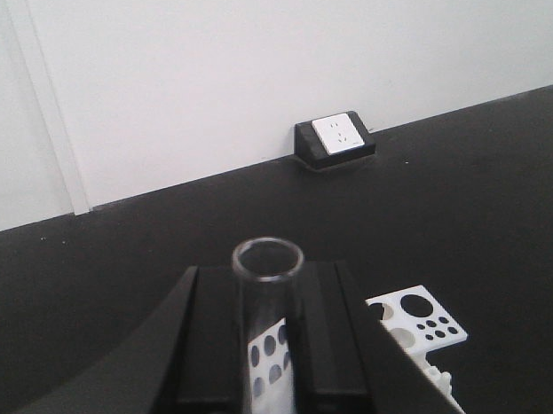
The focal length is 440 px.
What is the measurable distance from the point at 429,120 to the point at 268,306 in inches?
41.64

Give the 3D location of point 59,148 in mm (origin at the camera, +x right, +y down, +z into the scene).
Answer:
(-350, -95, 696)

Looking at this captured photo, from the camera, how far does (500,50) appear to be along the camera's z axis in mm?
1076

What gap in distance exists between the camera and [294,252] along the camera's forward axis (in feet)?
0.328

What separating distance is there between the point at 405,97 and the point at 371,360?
1.008 metres

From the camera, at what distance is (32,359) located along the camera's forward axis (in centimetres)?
50.9

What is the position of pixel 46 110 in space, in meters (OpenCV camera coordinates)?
(-0.353, -0.149, 0.661)

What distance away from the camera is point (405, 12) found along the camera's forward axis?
89.1cm

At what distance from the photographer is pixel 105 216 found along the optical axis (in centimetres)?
74.9

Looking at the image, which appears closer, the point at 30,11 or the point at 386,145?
the point at 30,11

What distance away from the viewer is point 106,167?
0.755 meters

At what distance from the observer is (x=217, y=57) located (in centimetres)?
75.1

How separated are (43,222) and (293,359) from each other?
0.757 metres

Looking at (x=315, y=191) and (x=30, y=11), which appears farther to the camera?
(x=315, y=191)

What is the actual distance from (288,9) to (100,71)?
0.342 meters

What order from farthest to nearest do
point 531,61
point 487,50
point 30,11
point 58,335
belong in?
point 531,61 > point 487,50 > point 30,11 > point 58,335

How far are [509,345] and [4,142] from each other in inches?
29.01

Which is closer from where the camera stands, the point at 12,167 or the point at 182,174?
the point at 12,167

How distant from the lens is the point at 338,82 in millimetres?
899

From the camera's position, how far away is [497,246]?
65.6cm

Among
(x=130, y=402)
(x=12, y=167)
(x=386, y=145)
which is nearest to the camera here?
(x=130, y=402)

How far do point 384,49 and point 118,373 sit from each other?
94.7 centimetres

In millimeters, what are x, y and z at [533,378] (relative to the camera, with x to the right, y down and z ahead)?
(269, 179, 475)
